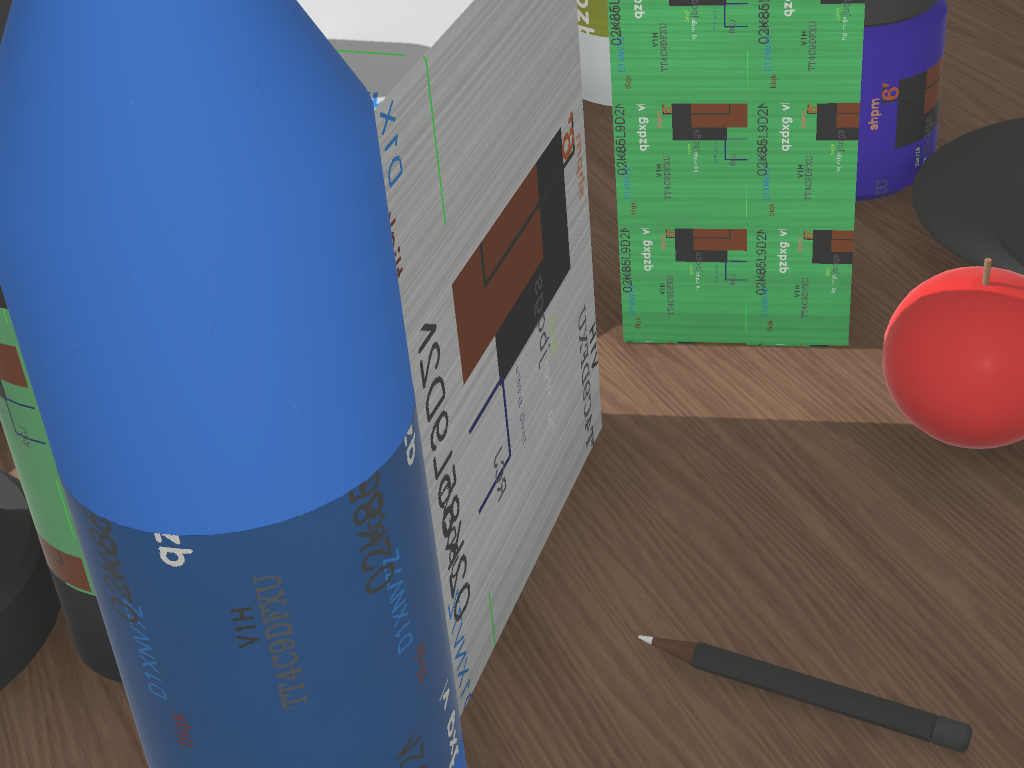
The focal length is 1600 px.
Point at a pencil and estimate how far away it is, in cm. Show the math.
Pixel: (820, 693)
Opposite edges: (638, 637), (970, 740)
Span in the image = √((970 − 638)² + (740 − 637)²) = 348 px
Real span ≈ 11.0 cm
Depth = focal length × real span ÷ span in the image = 1600 × 11.0 ÷ 348 = 50.6 cm
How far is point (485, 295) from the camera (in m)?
0.48
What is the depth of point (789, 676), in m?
0.51
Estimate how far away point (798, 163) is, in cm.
62.2
